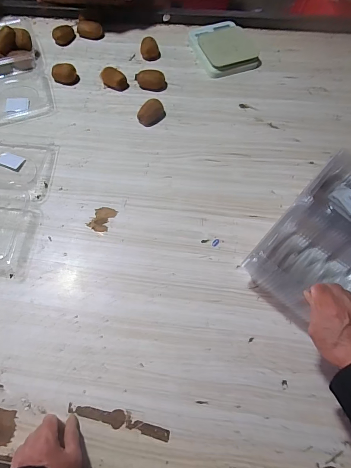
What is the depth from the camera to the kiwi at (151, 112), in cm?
78.9
